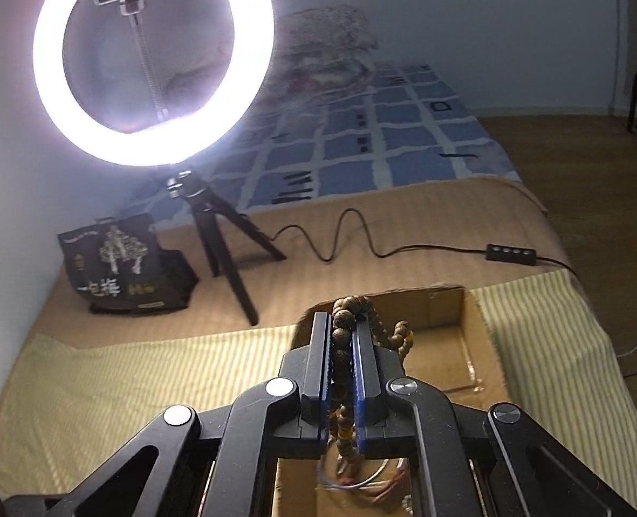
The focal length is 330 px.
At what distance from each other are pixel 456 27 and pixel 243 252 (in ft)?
4.600

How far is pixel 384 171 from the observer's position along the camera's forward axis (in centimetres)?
62.8

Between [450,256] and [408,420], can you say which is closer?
[408,420]

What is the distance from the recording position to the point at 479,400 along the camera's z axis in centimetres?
26.3

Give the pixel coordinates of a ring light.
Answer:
(153, 40)

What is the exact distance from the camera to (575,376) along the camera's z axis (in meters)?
0.244

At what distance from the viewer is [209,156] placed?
911 millimetres

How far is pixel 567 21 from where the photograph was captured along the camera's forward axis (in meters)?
0.950

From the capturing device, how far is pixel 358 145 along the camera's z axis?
0.743 meters

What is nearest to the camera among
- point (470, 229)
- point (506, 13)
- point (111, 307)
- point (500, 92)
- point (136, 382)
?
point (136, 382)

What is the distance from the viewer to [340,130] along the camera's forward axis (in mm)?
832

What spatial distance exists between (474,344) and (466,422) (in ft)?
0.800

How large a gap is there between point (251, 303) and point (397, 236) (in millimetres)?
221

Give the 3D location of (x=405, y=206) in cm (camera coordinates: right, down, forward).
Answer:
(13.7, -8.2, 50.9)

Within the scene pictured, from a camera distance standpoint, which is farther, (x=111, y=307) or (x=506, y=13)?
(x=506, y=13)

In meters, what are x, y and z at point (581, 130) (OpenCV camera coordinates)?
(1.274, -0.607, 1.148)

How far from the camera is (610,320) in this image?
554mm

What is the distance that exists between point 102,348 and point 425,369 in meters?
0.466
